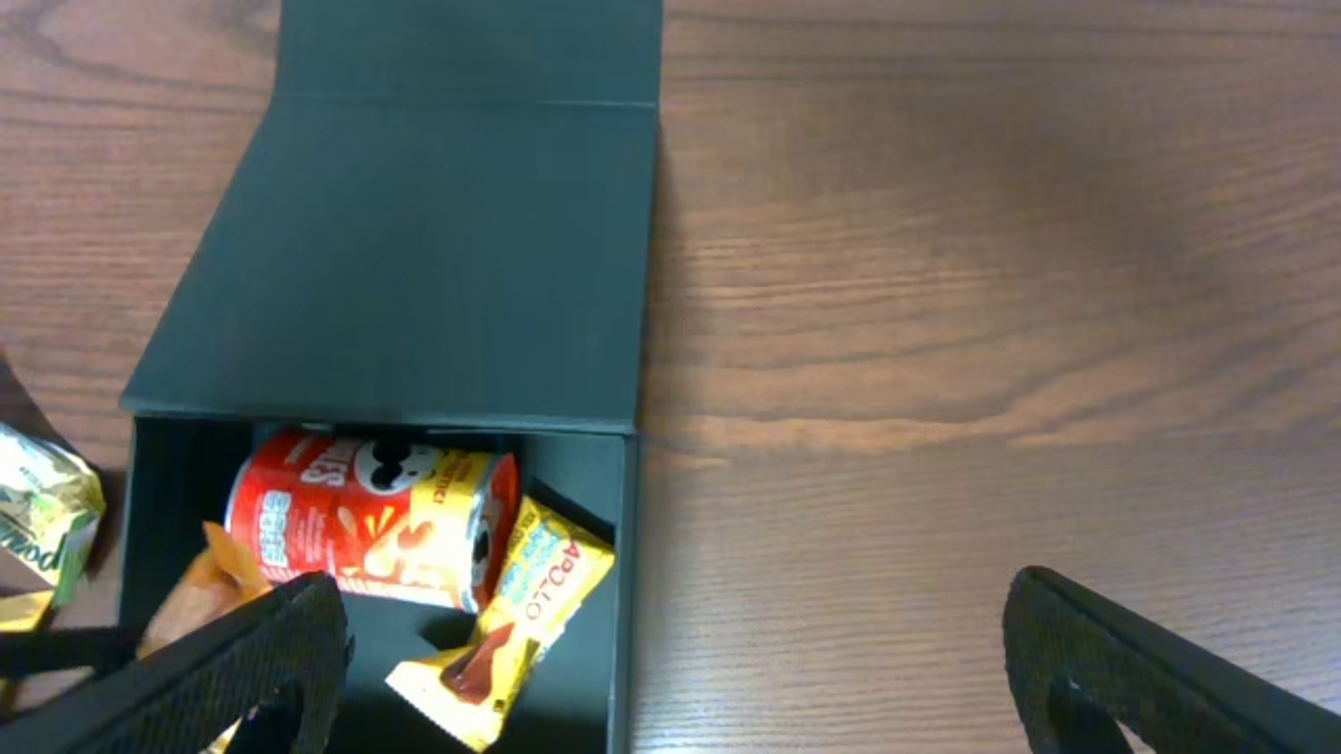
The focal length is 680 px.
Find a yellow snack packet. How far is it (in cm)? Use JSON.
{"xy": [464, 683], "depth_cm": 30.3}
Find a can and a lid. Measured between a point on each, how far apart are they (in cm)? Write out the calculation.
Can: pixel (384, 512), depth ~ 26.9 cm
Lid: pixel (415, 275), depth ~ 29.4 cm
Difference in the image plane ~ 9.8 cm
Depth difference = 29.4 - 26.9 = 2.5 cm
Distance = sqrt(difference in the image plane**2 + depth difference**2) = sqrt(9.8**2 + 2.5**2) = 10.1 cm
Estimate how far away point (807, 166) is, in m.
0.35
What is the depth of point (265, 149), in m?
0.34
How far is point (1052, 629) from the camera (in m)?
0.08
